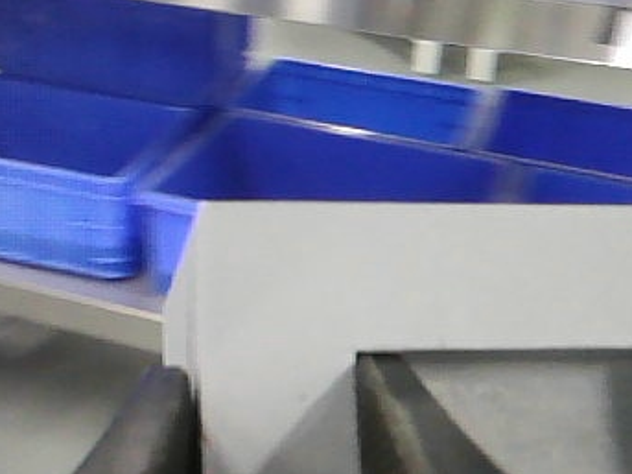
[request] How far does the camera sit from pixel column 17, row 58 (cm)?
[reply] Roughly 155.3cm from the viewpoint.
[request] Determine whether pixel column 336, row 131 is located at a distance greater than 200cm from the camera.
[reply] Nope.
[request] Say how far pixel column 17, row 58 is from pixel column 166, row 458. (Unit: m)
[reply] I'd say 1.582m.
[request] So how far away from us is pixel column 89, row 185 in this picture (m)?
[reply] I'd estimate 1.223m.
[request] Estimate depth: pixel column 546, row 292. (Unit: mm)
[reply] 123mm, roughly.
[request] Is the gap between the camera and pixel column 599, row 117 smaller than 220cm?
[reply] Yep.
